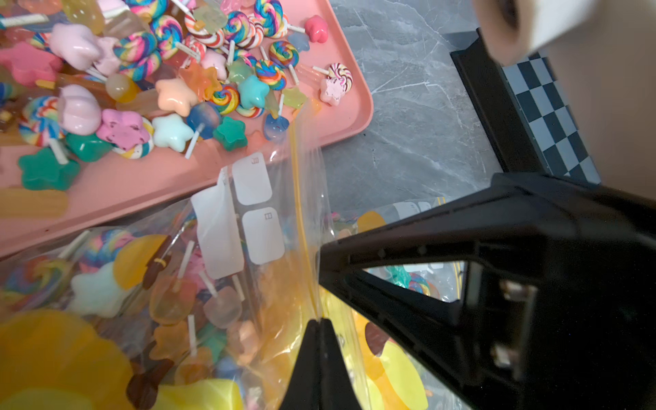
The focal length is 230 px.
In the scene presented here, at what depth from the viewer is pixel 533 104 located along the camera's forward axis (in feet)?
0.937

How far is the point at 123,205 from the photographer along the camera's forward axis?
140 mm

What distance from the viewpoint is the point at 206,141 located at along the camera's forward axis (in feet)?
0.533

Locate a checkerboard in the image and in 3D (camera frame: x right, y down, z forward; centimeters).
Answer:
(543,106), at (28.6, -11.4, 29.4)

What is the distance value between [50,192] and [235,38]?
0.146 m

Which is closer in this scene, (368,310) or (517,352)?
(517,352)

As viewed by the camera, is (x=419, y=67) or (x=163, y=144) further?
(x=419, y=67)

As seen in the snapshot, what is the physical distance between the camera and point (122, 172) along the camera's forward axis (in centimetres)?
14.3

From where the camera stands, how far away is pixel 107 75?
14.0 centimetres

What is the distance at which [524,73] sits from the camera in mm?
293

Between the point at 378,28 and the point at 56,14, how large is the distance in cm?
26.9

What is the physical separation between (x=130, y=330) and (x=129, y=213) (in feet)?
0.207

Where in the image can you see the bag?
(269, 185)

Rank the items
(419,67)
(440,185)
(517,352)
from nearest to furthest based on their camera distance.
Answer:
1. (517,352)
2. (440,185)
3. (419,67)

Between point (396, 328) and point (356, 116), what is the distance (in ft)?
0.587

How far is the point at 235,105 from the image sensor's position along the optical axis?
0.169 metres

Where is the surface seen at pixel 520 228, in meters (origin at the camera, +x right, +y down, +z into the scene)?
(0.053, 0.007, 0.061)

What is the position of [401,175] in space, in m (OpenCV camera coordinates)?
(0.081, -0.025, 0.232)

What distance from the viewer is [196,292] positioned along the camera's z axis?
0.117 m
